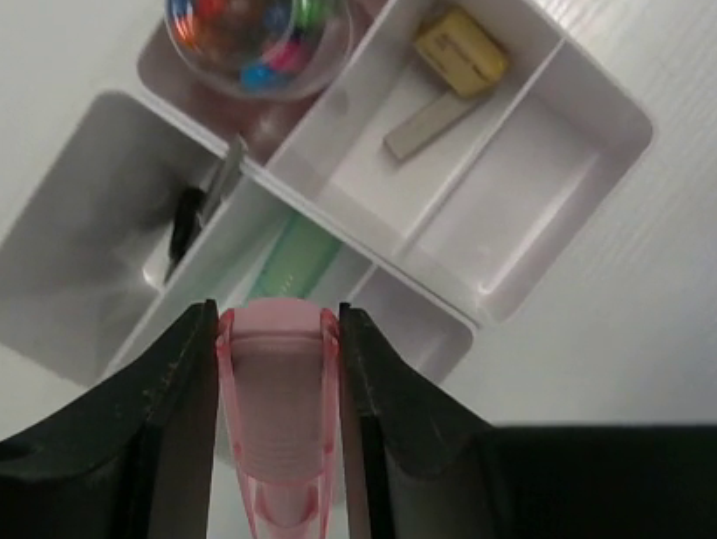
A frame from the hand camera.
The segment joining pixel [291, 315] and the white organiser tray seen at [628, 133] has a length of 17.7 cm.
The segment joining the tan eraser seen at [462, 55] and pixel [221, 230] has a length of 11.7 cm.
The segment joining pixel [508, 247] and pixel [229, 237] has a length of 13.3 cm.
The segment joining pixel [30, 466] and pixel [149, 289] has a length of 27.9 cm.
